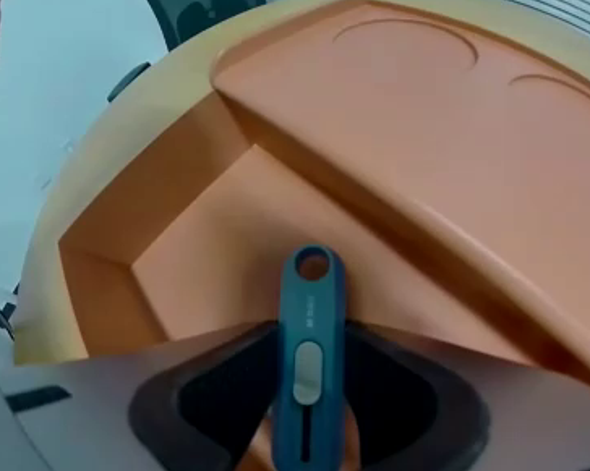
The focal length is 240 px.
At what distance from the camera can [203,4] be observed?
2.173 feet

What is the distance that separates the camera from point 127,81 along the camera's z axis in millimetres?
615

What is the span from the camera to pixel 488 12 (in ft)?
0.771

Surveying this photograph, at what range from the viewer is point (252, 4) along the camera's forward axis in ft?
2.211

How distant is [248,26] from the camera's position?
30.7 centimetres

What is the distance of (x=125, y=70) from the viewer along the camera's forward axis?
39.47 inches

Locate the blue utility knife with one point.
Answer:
[308,355]
